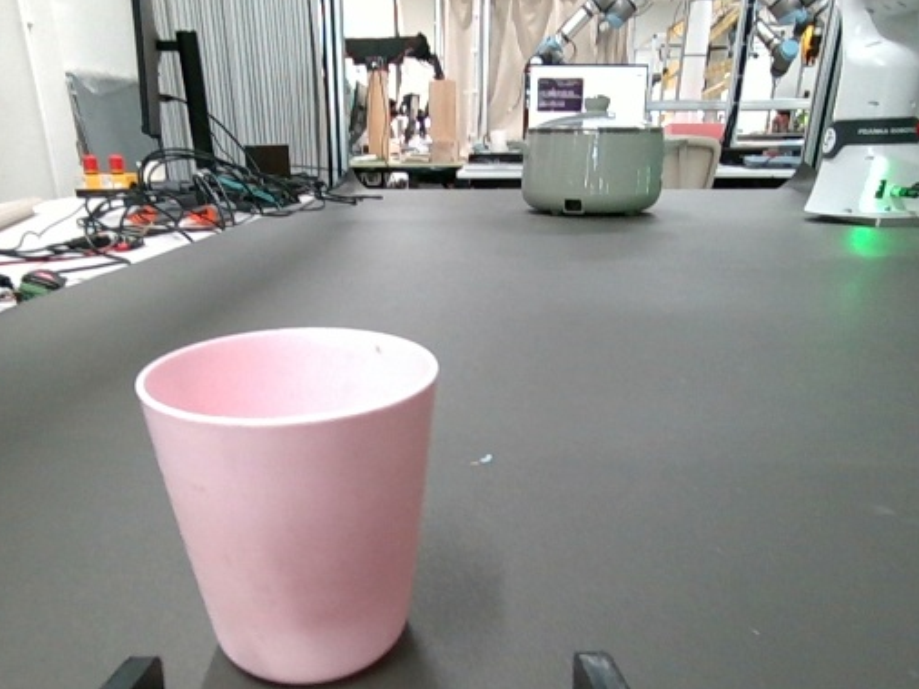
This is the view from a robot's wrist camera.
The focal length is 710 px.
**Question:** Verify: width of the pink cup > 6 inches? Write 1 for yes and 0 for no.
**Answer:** 0

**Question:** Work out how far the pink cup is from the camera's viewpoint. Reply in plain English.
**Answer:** Looks like 5.9 inches.

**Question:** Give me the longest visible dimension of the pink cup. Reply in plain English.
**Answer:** Looks like 4.0 inches.

